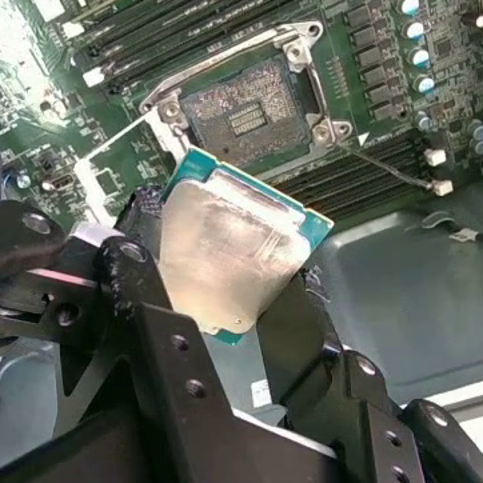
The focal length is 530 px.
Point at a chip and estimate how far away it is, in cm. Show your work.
Pixel: (246, 118)
Edge pixels: (195, 135), (297, 99)
Apparent size = √((297 − 195)² + (135 − 99)²) = 108 px
Real size ≈ 5.8 cm
Distance = focal length × real size ÷ apparent size = 530 × 5.8 ÷ 108 = 28.5 cm
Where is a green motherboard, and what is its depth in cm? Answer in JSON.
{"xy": [408, 64], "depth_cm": 27.3}
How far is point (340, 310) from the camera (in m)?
0.282
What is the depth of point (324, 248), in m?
0.330
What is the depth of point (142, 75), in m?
0.276
